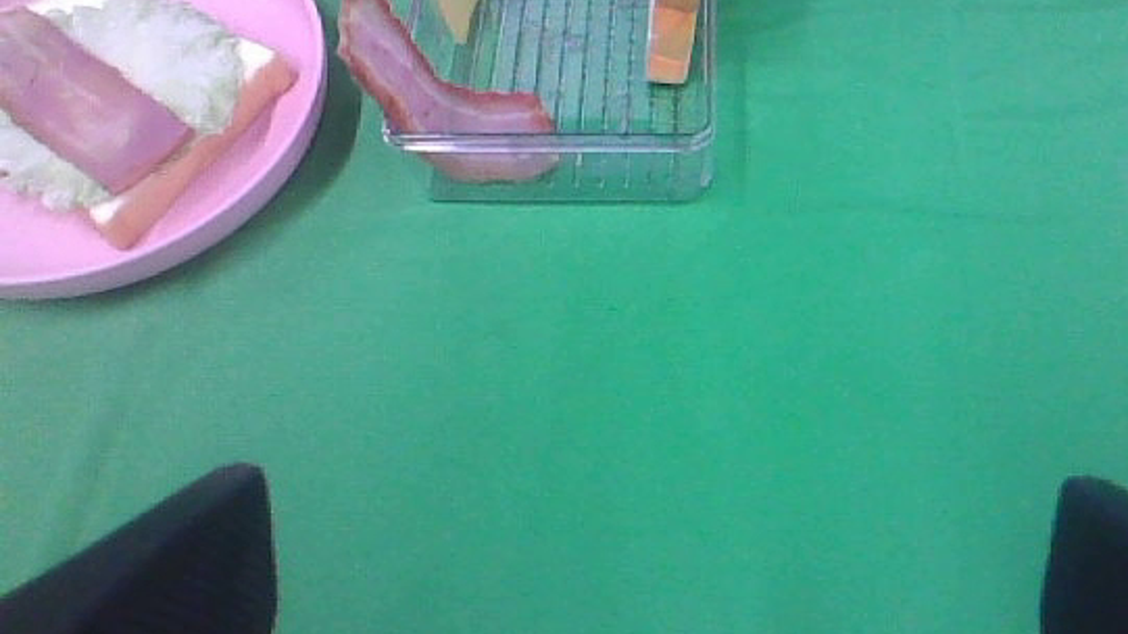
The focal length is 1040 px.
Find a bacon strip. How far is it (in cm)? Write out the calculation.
Location: (63, 94)
Edges: (44, 142), (104, 62)
Size in the image = √((104 − 44)² + (142 − 62)²) = 100 px
Real size ≈ 4.3 cm
Distance from the camera = focal length × real size / size in the image = 1040 × 4.3 / 100 = 44.7 cm
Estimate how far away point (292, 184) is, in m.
0.45
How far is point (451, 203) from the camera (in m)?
0.44
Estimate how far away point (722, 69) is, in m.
0.47
